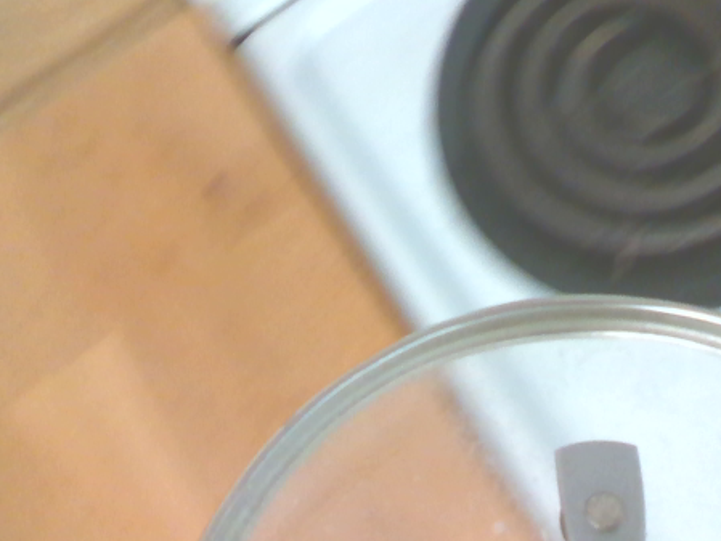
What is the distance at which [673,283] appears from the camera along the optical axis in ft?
1.239

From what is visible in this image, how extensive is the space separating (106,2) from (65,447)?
198mm

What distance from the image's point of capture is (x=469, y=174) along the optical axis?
1.321 ft

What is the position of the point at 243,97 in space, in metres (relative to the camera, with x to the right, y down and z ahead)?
(-0.051, -0.075, 0.425)

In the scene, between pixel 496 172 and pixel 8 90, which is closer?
pixel 496 172

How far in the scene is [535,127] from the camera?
0.402 m

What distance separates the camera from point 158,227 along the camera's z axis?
0.417m

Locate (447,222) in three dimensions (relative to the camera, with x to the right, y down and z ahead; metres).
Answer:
(0.036, -0.020, 0.400)

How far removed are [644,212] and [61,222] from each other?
244mm

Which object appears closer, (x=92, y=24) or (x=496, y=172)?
(x=496, y=172)

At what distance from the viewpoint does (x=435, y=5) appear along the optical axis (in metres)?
0.423

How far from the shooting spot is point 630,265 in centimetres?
38.2

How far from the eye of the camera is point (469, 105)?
1.342ft

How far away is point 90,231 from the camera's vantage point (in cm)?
42.1

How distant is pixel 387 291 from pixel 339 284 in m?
0.020

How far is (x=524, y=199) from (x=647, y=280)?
5.9cm

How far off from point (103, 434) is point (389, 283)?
13.1cm

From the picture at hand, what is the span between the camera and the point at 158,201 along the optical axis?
1.376 ft

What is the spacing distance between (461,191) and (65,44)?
0.191 metres

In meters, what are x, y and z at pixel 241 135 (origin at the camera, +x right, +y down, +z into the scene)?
(-0.051, -0.058, 0.421)

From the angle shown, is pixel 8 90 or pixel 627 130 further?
pixel 8 90
